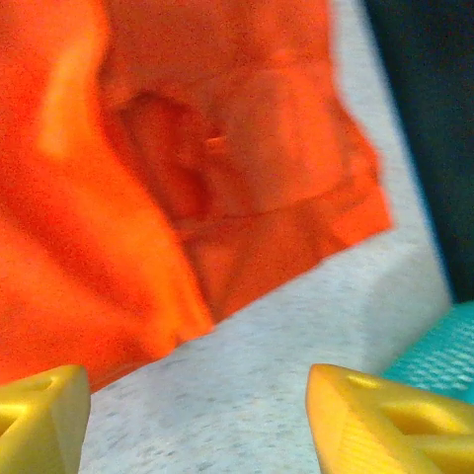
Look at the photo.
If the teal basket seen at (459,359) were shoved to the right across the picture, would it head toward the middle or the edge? the edge
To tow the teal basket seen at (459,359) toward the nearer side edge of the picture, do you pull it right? yes
